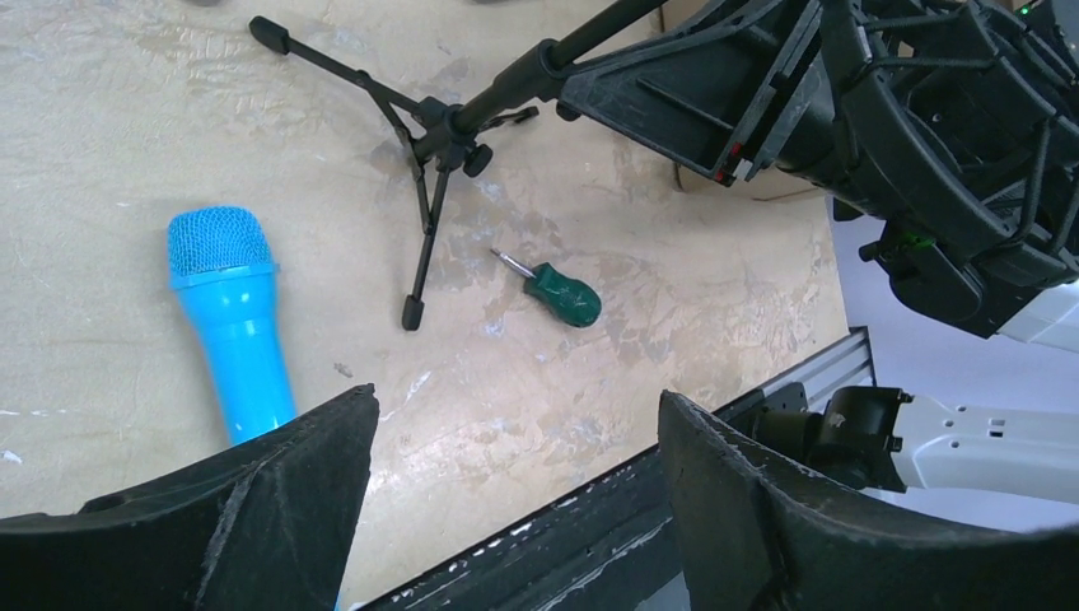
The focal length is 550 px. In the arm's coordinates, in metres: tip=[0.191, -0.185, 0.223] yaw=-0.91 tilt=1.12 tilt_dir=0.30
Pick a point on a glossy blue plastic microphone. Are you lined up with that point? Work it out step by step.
Glossy blue plastic microphone: pixel (223, 267)
Where the gripper would land if lowered vertically: (312, 398)
Error right in the picture ≈ -0.057 m
Error up in the picture ≈ 0.059 m
Picture right, in the arm's axes = (cos(yaw), sin(yaw)) = (cos(-0.91), sin(-0.91)) = (0.614, -0.790)
Picture up, in the arm's axes = (-sin(yaw), cos(yaw)) = (0.790, 0.614)
Move = error right · picture right + error up · picture up = -0.057 · (0.614, -0.790) + 0.059 · (0.790, 0.614) = (0.012, 0.081) m
New position = tip + move = (0.191, -0.185) + (0.012, 0.081) = (0.203, -0.104) m
Length of the move = √(0.012² + 0.081²) = 0.082 m
Lined up (within 0.02 m)? 0.082 ≥ 0.02, so no
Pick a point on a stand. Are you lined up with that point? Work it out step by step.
Stand: pixel (533, 77)
Where the gripper would land if lowered vertically: (312, 398)
Error right in the picture ≈ 0.049 m
Error up in the picture ≈ 0.147 m
Picture right, in the arm's axes = (cos(yaw), sin(yaw)) = (cos(-0.91), sin(-0.91)) = (0.614, -0.790)
Picture up, in the arm's axes = (-sin(yaw), cos(yaw)) = (0.790, 0.614)
Move = error right · picture right + error up · picture up = 0.049 · (0.614, -0.790) + 0.147 · (0.790, 0.614) = (0.146, 0.052) m
New position = tip + move = (0.191, -0.185) + (0.146, 0.052) = (0.337, -0.133) m
Length of the move = √(0.146² + 0.052²) = 0.155 m
Lined up (within 0.02 m)? 0.155 ≥ 0.02, so no
